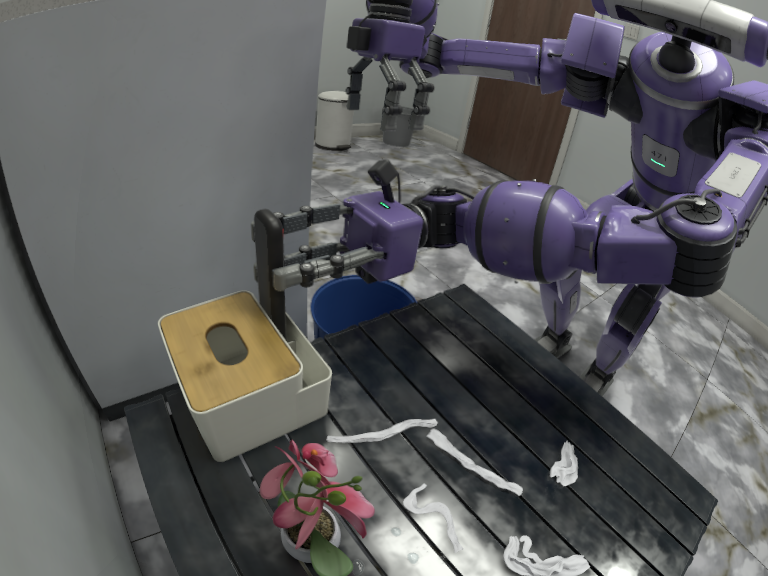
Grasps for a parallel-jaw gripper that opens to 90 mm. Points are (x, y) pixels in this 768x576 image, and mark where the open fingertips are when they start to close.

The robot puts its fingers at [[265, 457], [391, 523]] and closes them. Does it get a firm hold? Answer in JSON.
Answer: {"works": true}

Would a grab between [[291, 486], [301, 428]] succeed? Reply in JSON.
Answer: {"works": false, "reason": "finger_hits_object"}

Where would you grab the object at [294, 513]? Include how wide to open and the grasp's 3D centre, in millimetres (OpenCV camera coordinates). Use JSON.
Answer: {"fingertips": [[271, 513], [331, 454]], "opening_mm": 57, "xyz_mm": [-51, 122, 223]}

